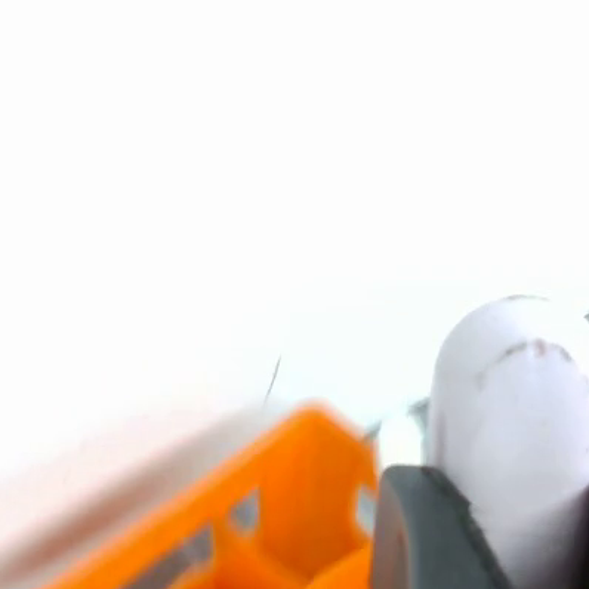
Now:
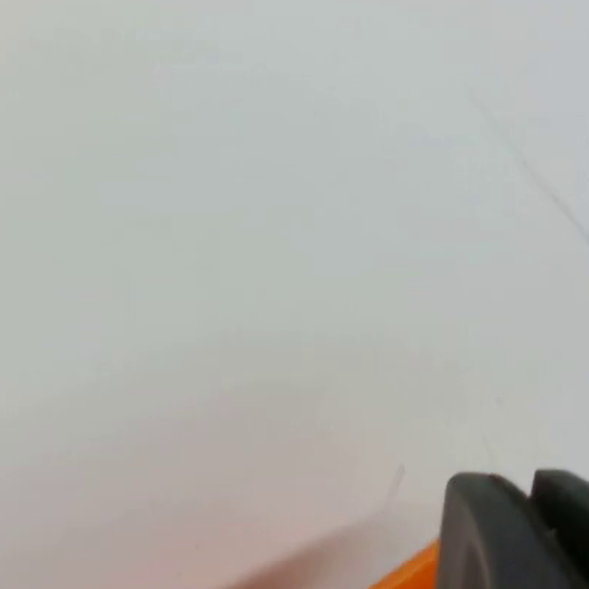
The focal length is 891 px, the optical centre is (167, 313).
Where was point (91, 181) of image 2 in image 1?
out of view
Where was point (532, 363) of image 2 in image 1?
[409, 254]
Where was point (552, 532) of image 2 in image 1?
on the gripper
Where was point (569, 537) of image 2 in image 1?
on the gripper
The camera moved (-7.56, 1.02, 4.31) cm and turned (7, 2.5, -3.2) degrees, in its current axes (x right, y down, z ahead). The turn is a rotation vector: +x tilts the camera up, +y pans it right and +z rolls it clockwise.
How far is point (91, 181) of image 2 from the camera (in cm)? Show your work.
In image 1: out of view, so can't triangulate
Depth: about 29.5 cm
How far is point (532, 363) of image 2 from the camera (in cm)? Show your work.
In image 1: (409, 254)
Lens distortion: small
Corrected for the turn = (409, 254) rotated by (-7, -2.5, 3.2) degrees = (368, 375)
Parallax in x = 368 - 532 = -164 px
Pixels from centre = 368 - 167 = 201 px
Depth = (focal length * move right - pixels from centre * move ahead) / parallax = (891 * (-7.56) - 201 * 4.31) / (-164) = (-6735.96 - 866.31) / (-164) = -7602.27 / (-164) = 46.4 cm
